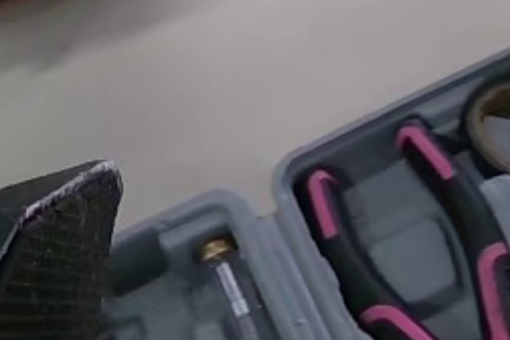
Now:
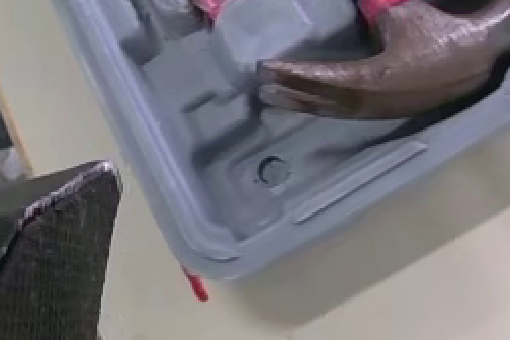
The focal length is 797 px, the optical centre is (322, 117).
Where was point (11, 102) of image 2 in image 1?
out of view
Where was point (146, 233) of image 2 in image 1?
out of view
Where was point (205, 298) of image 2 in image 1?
out of view
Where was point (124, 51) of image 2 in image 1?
out of view
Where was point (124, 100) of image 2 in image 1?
out of view
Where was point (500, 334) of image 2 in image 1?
out of view
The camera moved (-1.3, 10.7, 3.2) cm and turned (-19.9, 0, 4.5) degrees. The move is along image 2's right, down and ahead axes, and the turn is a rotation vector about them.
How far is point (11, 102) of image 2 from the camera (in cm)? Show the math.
Match in image 1: out of view, so can't triangulate
Depth ~ 22.4 cm
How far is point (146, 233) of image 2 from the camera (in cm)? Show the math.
Match in image 1: out of view, so can't triangulate
Depth ~ 20.3 cm
